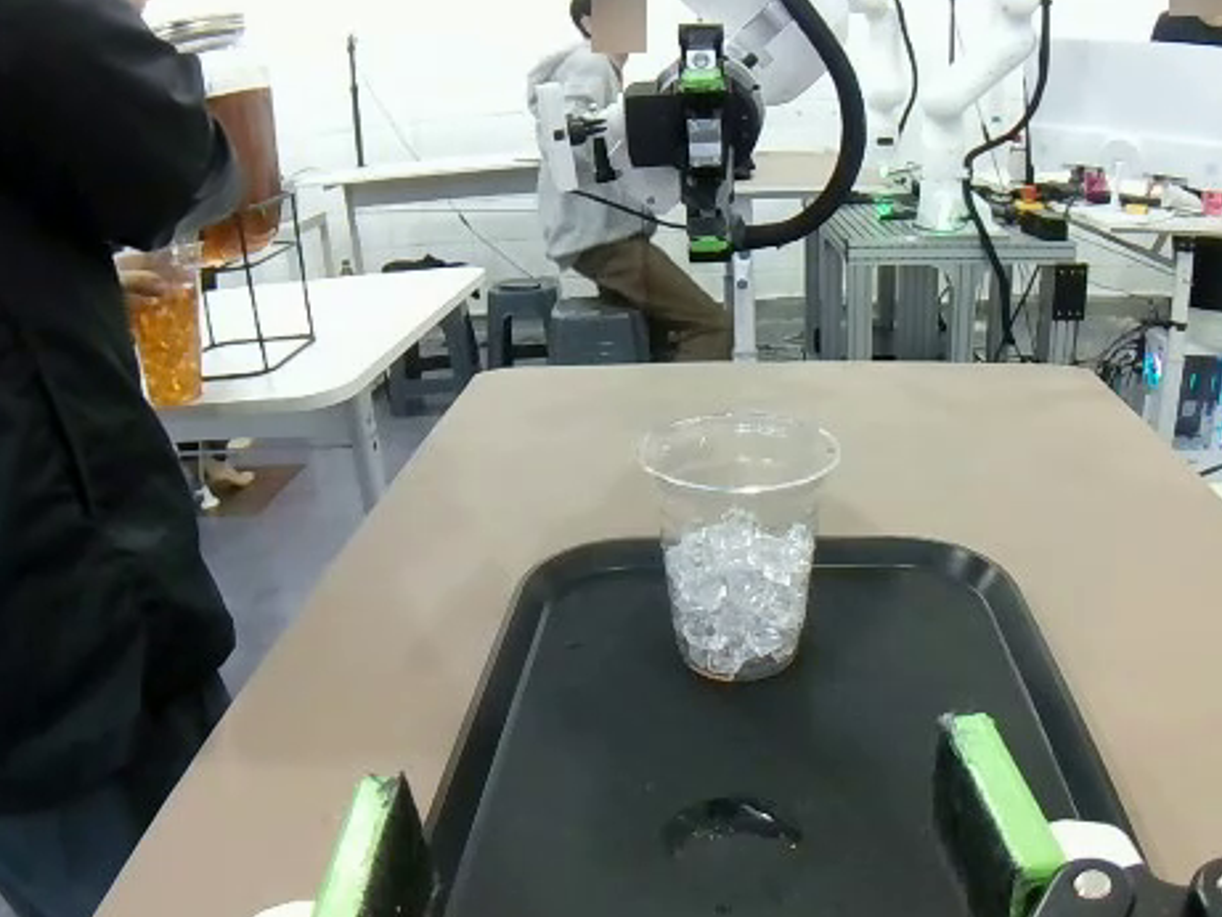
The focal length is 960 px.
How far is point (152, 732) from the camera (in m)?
0.485
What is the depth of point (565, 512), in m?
0.623
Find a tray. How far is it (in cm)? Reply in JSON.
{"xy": [698, 883], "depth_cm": 33.0}
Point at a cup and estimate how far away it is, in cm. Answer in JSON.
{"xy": [711, 544], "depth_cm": 40.5}
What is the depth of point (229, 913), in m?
0.318
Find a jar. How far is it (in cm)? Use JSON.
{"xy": [239, 80], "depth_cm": 85.5}
